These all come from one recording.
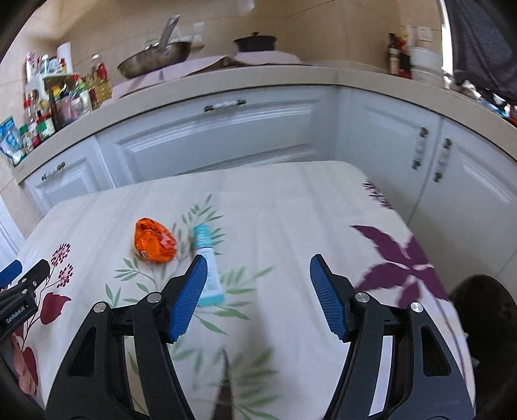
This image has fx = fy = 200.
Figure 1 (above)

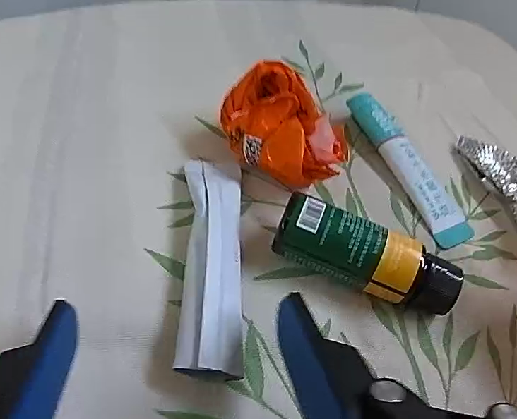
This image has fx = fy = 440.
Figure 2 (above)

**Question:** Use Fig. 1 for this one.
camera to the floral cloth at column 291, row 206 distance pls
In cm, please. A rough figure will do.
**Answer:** 24

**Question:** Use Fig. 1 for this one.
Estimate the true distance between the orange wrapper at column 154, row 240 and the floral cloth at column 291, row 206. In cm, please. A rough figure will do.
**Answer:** 16

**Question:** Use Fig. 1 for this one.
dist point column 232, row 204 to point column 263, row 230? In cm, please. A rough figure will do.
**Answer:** 7

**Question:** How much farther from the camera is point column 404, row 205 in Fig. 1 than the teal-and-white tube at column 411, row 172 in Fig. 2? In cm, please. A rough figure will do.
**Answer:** 30

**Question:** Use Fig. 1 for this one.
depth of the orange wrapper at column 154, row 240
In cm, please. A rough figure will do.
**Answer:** 18

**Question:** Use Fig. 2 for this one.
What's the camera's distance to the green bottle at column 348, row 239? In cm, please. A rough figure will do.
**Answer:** 14

